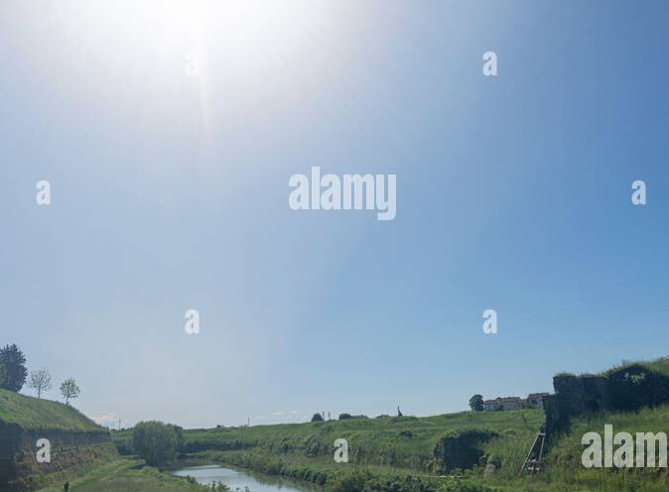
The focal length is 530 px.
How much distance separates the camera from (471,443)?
56541mm

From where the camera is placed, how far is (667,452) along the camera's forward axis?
3323 cm

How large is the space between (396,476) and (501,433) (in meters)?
12.9

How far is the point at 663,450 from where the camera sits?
33858 millimetres

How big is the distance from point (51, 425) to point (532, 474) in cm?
5533

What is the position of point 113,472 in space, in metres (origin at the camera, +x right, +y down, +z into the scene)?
(-27.96, 28.71, 68.48)

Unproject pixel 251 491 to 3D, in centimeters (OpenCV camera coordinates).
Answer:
(-901, 2689, 5898)

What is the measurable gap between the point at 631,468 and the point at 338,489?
96.4ft

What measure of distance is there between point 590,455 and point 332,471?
3118cm

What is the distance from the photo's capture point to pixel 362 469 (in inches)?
2301

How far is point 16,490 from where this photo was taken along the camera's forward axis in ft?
153

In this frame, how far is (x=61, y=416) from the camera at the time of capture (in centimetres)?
8065

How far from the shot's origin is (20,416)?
59.6m

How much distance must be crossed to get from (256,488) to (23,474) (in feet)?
80.3

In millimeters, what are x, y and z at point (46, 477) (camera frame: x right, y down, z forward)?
(-28686, 23032, 53882)

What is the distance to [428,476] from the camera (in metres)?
51.5

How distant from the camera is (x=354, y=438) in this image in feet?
253
